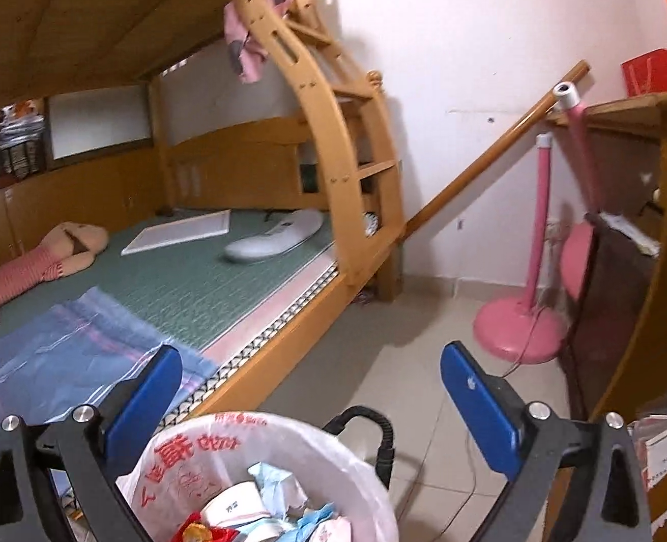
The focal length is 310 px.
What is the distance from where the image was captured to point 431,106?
1066 millimetres

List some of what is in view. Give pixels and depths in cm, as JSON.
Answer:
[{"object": "bag", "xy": [196, 441], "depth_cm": 29.7}, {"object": "pink fan stand", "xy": [517, 329], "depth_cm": 94.9}]

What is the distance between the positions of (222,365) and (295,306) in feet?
0.787

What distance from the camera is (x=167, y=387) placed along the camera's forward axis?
0.312ft

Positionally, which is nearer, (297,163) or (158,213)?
(297,163)

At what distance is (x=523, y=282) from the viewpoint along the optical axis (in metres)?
1.176

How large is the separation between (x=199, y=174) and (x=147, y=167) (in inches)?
16.85

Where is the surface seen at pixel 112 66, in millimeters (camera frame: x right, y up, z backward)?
(-1173, 1090, -1094)

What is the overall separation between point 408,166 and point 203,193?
3.778 feet

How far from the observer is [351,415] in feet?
1.774

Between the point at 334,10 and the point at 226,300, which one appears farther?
the point at 334,10

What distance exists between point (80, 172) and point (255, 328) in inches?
60.49

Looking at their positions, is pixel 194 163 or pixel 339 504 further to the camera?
pixel 194 163

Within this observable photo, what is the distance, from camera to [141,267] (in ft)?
3.181

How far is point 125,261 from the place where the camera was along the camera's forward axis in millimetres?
1045

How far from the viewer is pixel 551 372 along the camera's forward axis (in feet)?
2.655

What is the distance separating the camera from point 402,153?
1.199 metres

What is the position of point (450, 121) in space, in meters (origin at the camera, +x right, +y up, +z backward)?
(0.460, 0.570, -1.062)
